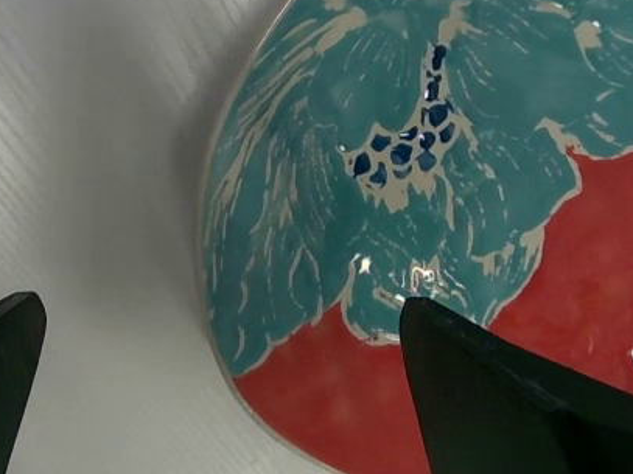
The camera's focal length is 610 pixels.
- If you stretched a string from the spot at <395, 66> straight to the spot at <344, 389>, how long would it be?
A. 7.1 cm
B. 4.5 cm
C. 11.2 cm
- C. 11.2 cm
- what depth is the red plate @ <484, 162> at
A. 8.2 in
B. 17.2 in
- A. 8.2 in
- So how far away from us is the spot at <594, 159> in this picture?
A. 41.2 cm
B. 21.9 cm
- B. 21.9 cm
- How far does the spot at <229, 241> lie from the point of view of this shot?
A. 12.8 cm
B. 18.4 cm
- B. 18.4 cm
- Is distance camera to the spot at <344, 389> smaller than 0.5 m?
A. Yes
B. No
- A. Yes
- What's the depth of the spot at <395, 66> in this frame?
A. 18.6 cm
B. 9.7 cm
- A. 18.6 cm
